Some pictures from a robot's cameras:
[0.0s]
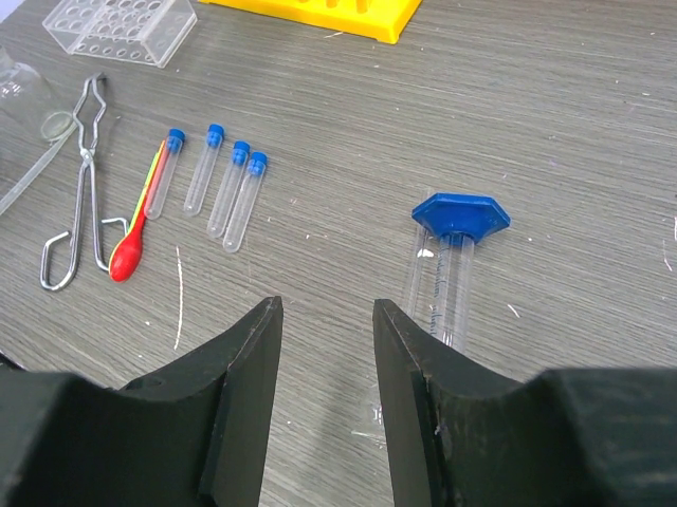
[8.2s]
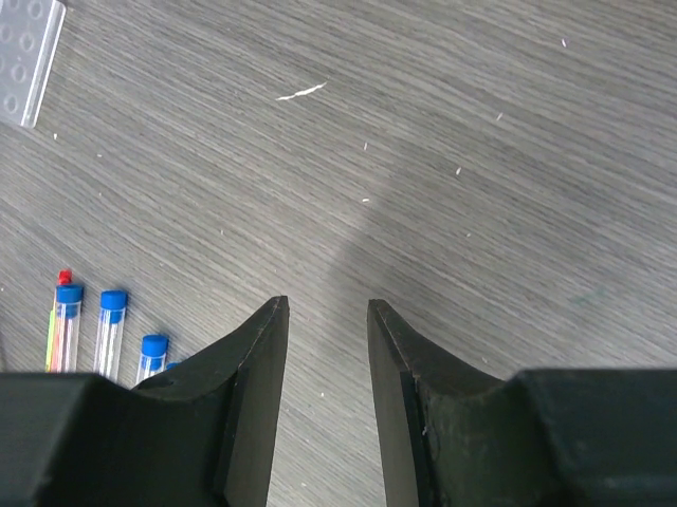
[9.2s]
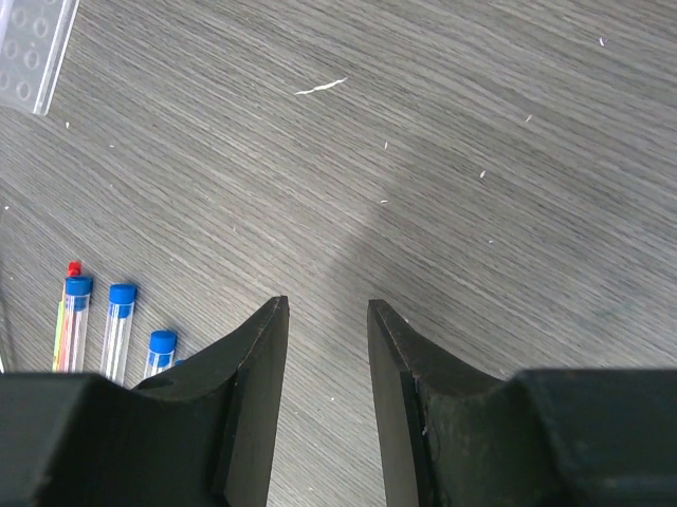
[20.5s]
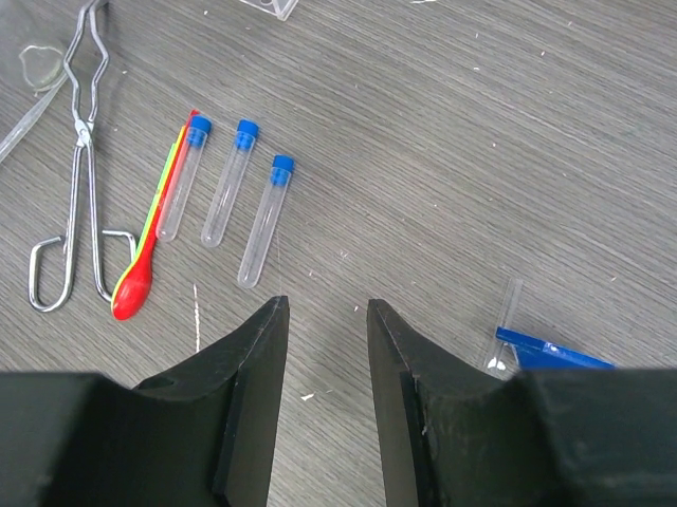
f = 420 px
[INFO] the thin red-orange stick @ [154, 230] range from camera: 265 millimeters
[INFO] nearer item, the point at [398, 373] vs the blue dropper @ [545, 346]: the point at [398, 373]
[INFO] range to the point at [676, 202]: 234 millimeters
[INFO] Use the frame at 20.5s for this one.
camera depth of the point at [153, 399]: 43 millimeters
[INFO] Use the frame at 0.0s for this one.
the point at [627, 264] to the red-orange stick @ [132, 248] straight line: 335 millimeters
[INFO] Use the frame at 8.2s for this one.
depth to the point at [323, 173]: 198 millimeters
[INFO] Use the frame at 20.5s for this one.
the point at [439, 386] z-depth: 70 millimeters
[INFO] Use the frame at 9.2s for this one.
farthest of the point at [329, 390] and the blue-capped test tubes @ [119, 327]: the blue-capped test tubes @ [119, 327]
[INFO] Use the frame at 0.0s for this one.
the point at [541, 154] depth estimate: 293 millimeters
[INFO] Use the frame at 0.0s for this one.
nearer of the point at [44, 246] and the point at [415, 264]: the point at [415, 264]
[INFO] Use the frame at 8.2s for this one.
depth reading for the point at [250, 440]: 82 millimeters
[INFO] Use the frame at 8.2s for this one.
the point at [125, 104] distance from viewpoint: 231 millimeters
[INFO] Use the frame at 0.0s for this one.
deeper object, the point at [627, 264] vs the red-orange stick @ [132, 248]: the red-orange stick @ [132, 248]
